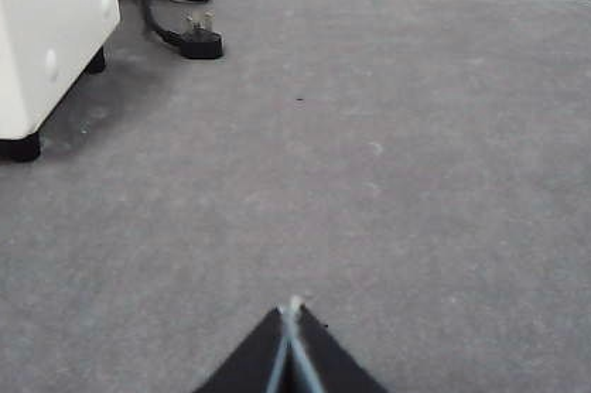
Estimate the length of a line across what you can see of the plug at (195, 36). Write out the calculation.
True size ≈ 3.4 cm
Opposite edges: (181, 36), (219, 36)
Size in pixels = 219 - 181 = 38 px
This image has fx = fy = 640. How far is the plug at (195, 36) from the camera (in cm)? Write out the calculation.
Distance from the camera = focal length · true size / size in pixels = 640 · 3.4 / 38 = 57.3 cm
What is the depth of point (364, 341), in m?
0.284
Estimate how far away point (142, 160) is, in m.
0.407
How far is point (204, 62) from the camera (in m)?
0.545
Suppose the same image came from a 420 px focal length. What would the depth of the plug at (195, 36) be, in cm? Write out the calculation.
Distance from the camera = focal length · true size / size in pixels = 420 · 3.4 / 38 = 37.6 cm
